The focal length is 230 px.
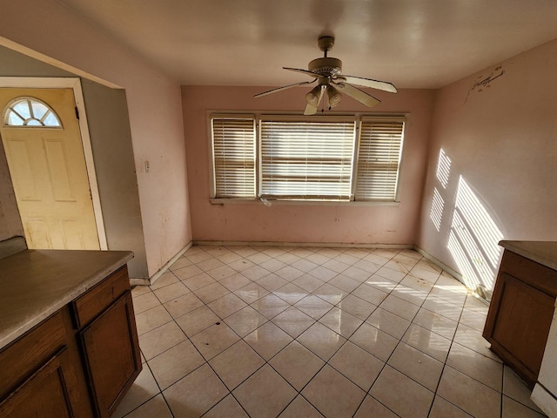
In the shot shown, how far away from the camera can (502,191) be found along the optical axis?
7.43ft

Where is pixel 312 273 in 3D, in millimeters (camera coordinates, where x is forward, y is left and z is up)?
(2943, -442, -822)

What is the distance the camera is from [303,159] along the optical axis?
3.45 meters

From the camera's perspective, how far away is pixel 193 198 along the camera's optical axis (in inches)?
143

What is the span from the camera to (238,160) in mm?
3479

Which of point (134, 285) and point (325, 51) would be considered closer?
point (325, 51)

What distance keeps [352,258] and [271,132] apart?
7.21 ft

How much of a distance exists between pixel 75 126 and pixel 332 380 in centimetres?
309

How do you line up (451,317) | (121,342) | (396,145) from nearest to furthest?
(121,342)
(451,317)
(396,145)

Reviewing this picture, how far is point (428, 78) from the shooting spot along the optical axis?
112 inches

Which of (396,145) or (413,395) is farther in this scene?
(396,145)

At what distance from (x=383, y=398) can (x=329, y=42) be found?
260 cm

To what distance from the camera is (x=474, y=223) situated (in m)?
2.58

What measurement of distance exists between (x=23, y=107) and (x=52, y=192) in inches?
32.2

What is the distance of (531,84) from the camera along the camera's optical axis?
2.02 meters

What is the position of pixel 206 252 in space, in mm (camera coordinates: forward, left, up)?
(3510, 1100, -673)

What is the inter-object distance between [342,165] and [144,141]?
2.61m

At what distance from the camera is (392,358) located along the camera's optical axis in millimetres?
1697

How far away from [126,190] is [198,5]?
177cm

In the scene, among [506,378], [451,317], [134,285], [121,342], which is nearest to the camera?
[121,342]

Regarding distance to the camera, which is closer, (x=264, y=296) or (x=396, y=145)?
(x=264, y=296)

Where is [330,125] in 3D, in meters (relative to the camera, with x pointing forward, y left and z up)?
(3.36, -0.76, 1.22)

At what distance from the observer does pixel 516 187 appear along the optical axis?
2.14 m
